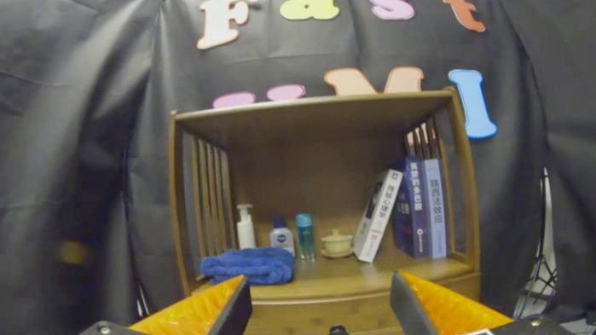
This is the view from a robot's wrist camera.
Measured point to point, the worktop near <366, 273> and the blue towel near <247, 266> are 245 mm apart.
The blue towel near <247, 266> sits 508 mm from the camera.
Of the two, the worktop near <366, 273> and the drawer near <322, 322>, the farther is the worktop.
